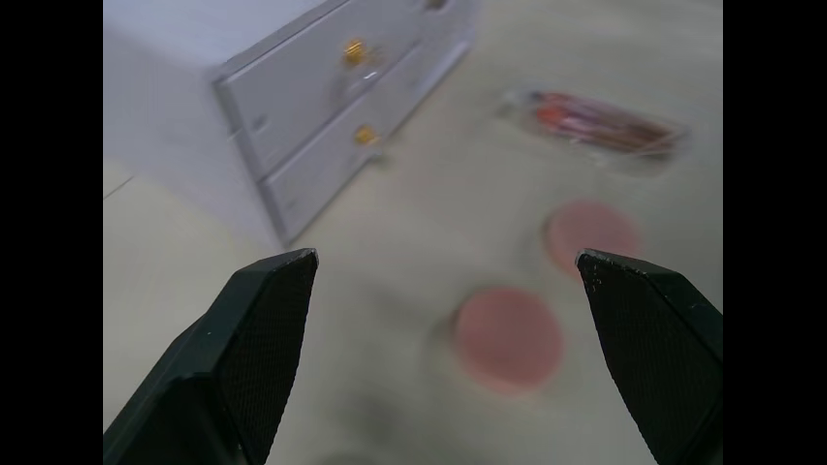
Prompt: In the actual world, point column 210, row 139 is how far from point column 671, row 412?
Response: 18.9 cm

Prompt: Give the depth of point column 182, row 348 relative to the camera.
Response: 5.7 cm

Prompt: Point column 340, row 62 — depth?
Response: 20.1 cm

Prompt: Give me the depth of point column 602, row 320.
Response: 8.9 cm

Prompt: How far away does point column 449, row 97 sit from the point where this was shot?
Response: 34.5 cm

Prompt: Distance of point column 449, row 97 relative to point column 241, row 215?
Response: 21.3 cm

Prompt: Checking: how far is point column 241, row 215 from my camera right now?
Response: 22.2 cm

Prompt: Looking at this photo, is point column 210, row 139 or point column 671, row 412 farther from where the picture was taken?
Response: point column 210, row 139

